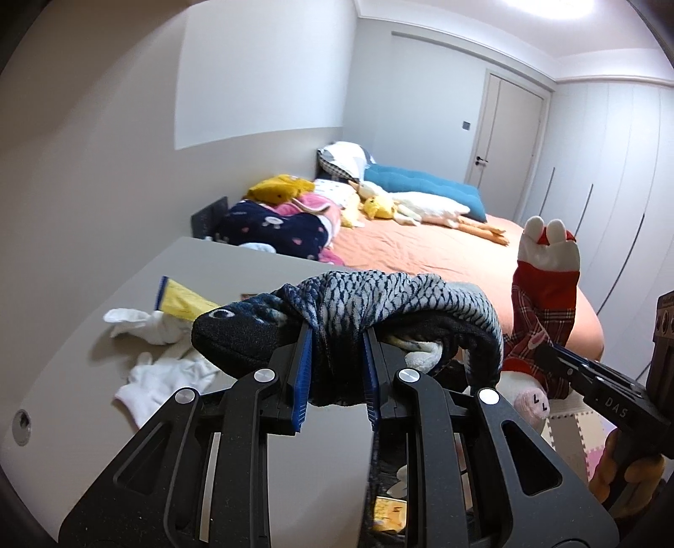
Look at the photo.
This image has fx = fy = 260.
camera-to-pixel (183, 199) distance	53.9 cm
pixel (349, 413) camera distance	27.0 cm
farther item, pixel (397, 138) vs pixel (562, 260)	pixel (397, 138)
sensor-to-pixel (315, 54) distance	114.6 cm
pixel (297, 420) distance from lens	6.5 cm
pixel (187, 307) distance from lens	27.9 cm
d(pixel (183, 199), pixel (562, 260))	70.7 cm
